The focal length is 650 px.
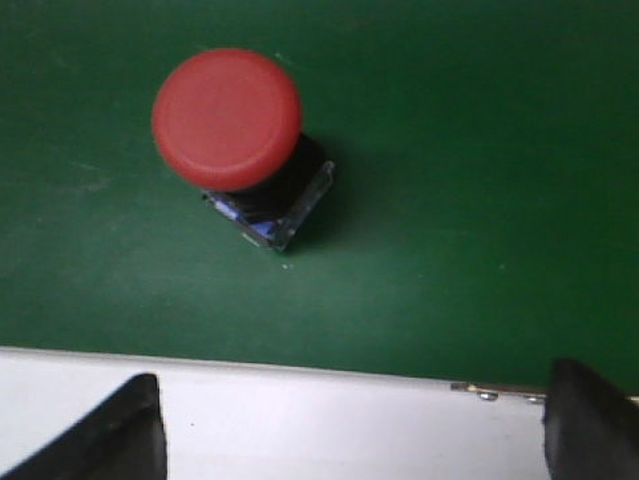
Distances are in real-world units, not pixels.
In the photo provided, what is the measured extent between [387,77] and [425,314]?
3.54 inches

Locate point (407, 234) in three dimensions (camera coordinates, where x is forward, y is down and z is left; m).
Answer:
(0.228, -0.002, -0.031)

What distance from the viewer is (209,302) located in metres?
0.232

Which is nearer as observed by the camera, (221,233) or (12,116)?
(221,233)

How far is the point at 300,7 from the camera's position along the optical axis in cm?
25.4

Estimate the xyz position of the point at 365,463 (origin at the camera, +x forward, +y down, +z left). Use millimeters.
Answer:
(276, 95, -20)

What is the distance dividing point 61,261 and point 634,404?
204mm

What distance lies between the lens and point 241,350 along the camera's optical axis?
22.7cm

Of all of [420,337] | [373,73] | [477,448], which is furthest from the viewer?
[477,448]

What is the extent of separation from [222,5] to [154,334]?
5.05 inches

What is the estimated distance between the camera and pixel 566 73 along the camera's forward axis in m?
0.234

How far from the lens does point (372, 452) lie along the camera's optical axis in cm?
27.6

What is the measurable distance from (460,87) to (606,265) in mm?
82

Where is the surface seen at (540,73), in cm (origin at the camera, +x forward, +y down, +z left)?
(23.6, -6.1, -8.1)

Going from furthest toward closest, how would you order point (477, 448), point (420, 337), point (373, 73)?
point (477, 448) → point (373, 73) → point (420, 337)

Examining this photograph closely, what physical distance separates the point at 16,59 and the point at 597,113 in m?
0.222

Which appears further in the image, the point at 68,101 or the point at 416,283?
the point at 68,101

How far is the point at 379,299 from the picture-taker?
0.224m

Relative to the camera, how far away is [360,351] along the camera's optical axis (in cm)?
22.1

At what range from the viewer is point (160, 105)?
0.541 ft

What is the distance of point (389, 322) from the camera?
0.222 metres

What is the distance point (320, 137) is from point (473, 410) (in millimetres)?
133

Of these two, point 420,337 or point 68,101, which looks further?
point 68,101
